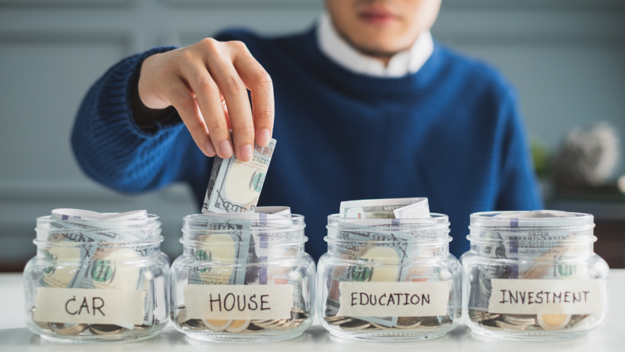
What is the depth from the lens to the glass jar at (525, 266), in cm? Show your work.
Opposite edges: (462, 274), (608, 274)
Physical span across the view ≈ 13.9 cm
Span in pixels = 608 - 462 = 146 px
Focal length ≈ 500 px
Depth = focal length × physical span / span in pixels = 500 × 13.9 / 146 = 47.6 cm
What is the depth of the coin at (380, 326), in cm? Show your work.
Opposite edges: (369, 322), (392, 328)
Physical span across the view ≈ 2.3 cm
Span in pixels = √((392 - 369)² + (328 - 322)²) = 24 px
Depth = focal length × physical span / span in pixels = 500 × 2.3 / 24 = 47.9 cm
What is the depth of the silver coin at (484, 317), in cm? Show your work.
Opposite edges: (468, 316), (499, 315)
Physical span across the view ≈ 3.0 cm
Span in pixels = √((499 - 468)² + (316 - 315)²) = 31 px
Depth = focal length × physical span / span in pixels = 500 × 3.0 / 31 = 48.4 cm
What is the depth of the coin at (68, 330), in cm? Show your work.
Opposite edges: (48, 326), (87, 327)
Physical span across the view ≈ 3.7 cm
Span in pixels = √((87 - 48)² + (327 - 326)²) = 39 px
Depth = focal length × physical span / span in pixels = 500 × 3.7 / 39 = 47.4 cm
